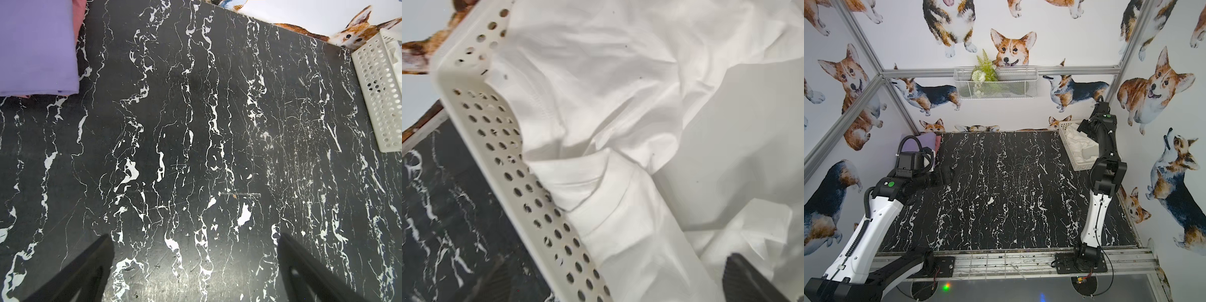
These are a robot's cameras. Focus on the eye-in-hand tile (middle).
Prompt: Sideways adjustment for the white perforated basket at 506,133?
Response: 4.2 inches left, approximately.

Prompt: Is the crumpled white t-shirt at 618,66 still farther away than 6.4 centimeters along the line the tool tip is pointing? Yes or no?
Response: yes

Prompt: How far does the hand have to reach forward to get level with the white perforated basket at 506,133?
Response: 6.0 inches more.

